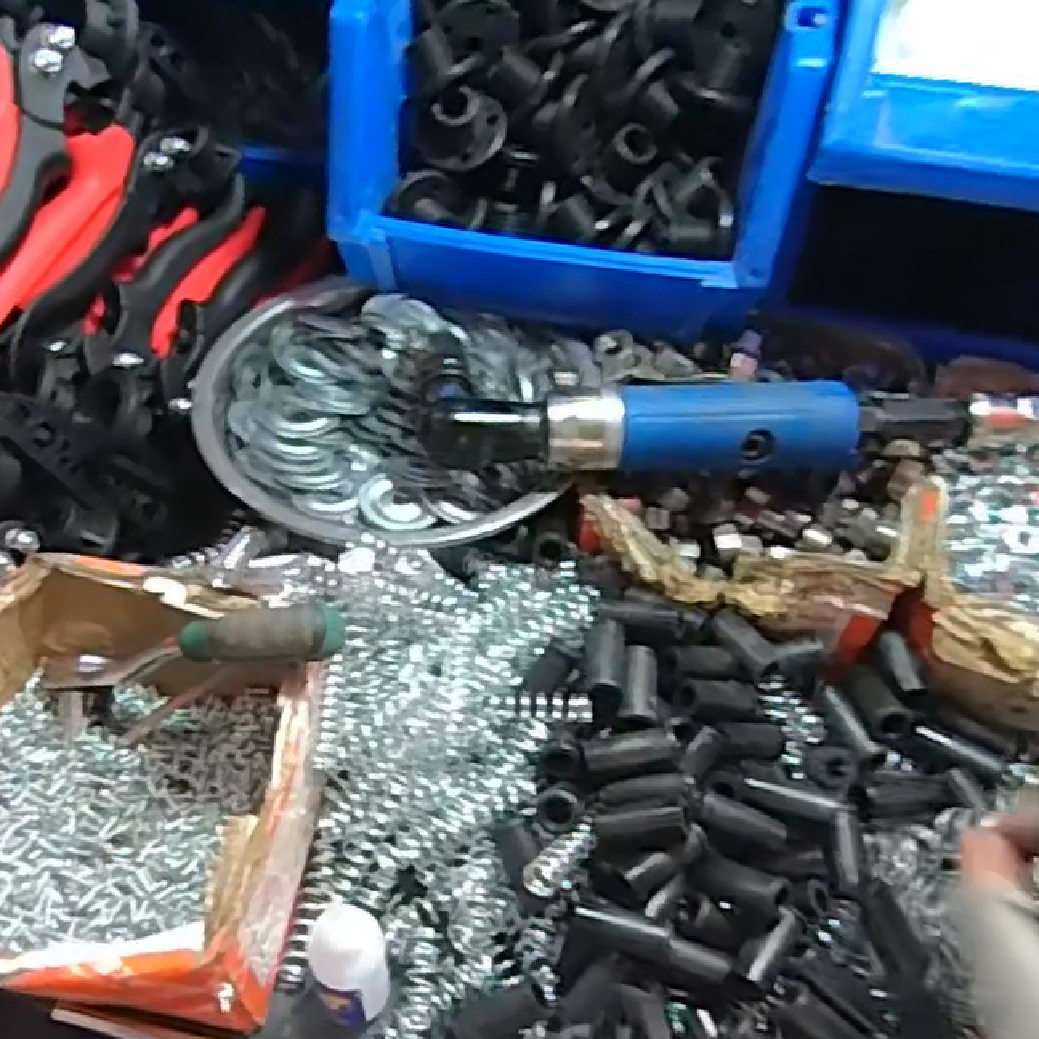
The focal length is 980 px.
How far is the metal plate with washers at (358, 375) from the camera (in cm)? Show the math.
Endpoints: (191, 388), (567, 485)
Real size: about 17.9 cm
Apparent size = sqrt((567 - 191)^2 + (485 - 388)^2) = 388 px
Distance from the camera = focal length * real size / apparent size = 980 * 17.9 / 388 = 45.2 cm
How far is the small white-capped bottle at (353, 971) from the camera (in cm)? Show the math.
Endpoints: (342, 902), (352, 1023)
Real size: about 4.2 cm
Apparent size = sqrt((352 - 342)^2 + (1023 - 902)^2) = 121 px
Distance from the camera = focal length * real size / apparent size = 980 * 4.2 / 121 = 34.0 cm
